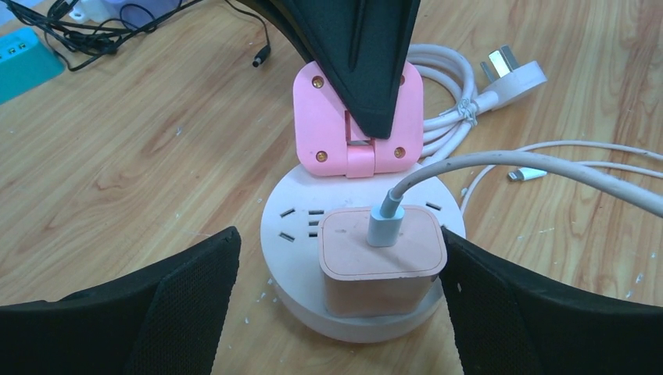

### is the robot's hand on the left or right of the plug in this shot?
left

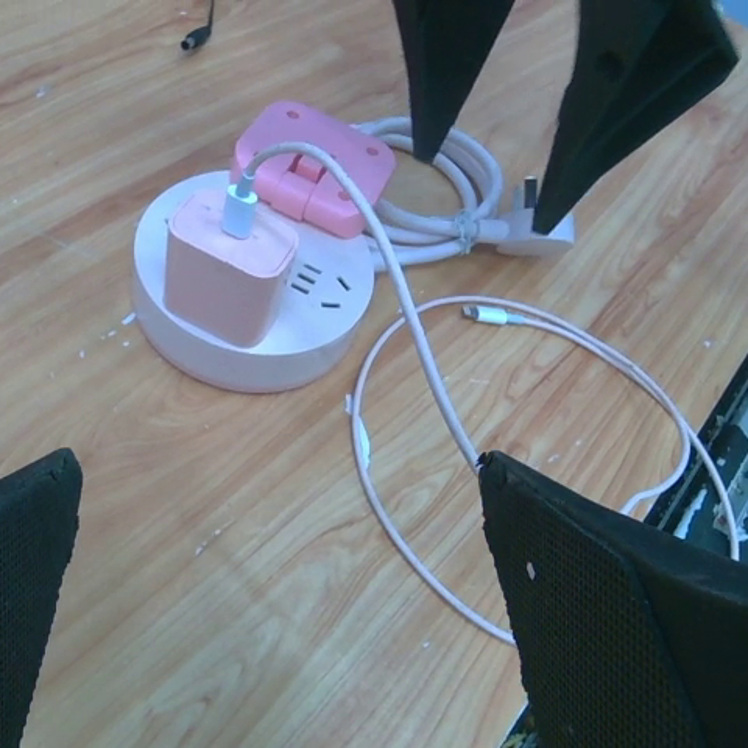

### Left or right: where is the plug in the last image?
left

